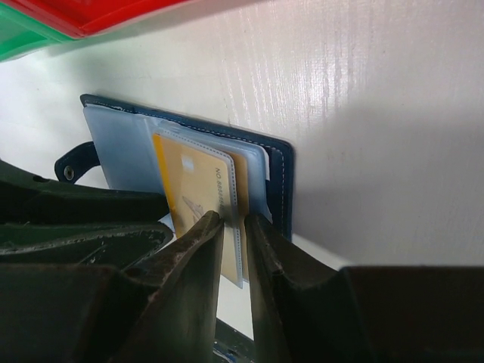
**How far is the gold card at [197, 172] from the end effector fingertips? Use centimeters. Round it. Spell it out.**
Three centimetres.

**How far is the card holder at [280, 188] from the end effector fingertips? Use centimeters. Round it. Spell it out.**
Three centimetres.

